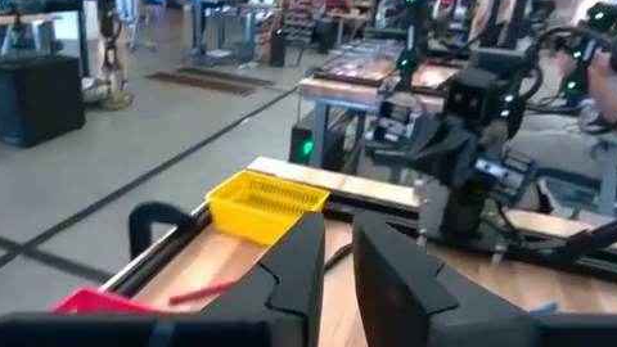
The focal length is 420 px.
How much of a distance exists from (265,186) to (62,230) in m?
1.75

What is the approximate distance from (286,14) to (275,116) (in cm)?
172.5

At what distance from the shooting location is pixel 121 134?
10.474 ft

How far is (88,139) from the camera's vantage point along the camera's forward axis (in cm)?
305.7

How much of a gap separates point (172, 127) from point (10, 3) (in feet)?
5.12

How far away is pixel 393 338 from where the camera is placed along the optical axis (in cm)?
7.3

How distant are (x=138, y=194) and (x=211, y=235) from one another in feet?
6.40

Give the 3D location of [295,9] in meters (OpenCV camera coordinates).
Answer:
(-0.162, -1.948, 4.883)

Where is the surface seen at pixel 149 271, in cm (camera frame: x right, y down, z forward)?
(-19.0, 11.7, 49.8)

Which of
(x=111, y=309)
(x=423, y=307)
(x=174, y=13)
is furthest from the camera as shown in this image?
(x=174, y=13)

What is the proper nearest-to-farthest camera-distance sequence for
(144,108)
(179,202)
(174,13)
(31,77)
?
1. (179,202)
2. (31,77)
3. (144,108)
4. (174,13)

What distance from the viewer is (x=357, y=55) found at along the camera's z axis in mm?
2100

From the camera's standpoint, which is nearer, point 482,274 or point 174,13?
point 482,274

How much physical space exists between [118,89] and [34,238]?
2.23m

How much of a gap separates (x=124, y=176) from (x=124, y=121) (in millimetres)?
1074

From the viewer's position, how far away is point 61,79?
9.706ft

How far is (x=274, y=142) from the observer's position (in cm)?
329.5

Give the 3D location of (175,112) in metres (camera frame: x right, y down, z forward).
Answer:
(-1.216, -0.559, 3.779)

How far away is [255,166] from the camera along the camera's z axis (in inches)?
31.48

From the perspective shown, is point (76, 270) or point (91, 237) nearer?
point (76, 270)

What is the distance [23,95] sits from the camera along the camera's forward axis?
271.9 centimetres

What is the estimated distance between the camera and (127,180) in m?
2.52
